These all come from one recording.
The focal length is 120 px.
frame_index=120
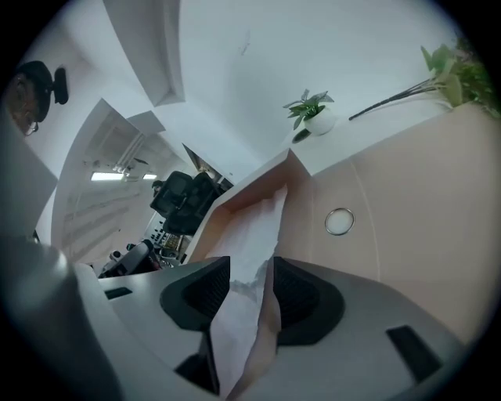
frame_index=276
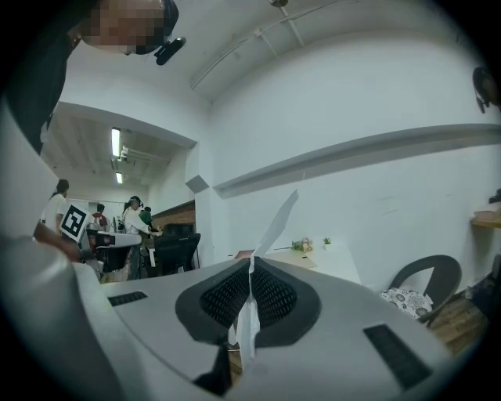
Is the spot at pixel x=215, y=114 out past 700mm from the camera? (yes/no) yes
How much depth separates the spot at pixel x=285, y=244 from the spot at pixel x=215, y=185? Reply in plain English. Close to 420mm.
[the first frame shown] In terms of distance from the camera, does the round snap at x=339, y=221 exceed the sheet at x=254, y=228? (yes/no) no
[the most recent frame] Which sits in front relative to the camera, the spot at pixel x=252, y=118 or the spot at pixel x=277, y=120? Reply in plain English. The spot at pixel x=277, y=120 is closer.
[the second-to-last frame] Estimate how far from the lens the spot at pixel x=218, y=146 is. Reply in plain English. The camera is 740mm from the spot at pixel x=218, y=146.
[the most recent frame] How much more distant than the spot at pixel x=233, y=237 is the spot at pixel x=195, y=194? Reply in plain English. 265mm, approximately.
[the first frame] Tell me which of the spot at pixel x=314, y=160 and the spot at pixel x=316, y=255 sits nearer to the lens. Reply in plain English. Pretty sure it's the spot at pixel x=316, y=255.
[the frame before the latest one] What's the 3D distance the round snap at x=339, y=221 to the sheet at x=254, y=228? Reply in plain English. Looks like 113mm.
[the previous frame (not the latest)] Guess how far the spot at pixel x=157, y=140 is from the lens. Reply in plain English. Maybe 3146mm.
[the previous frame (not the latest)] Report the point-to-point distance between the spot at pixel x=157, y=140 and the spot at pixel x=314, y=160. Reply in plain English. 4894mm
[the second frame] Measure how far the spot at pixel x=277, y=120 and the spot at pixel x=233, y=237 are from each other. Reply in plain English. My estimate is 1346mm.
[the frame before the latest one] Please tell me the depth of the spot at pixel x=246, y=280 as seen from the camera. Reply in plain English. The camera is 121mm from the spot at pixel x=246, y=280.
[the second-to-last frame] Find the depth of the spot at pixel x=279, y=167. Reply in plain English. The camera is 156mm from the spot at pixel x=279, y=167.
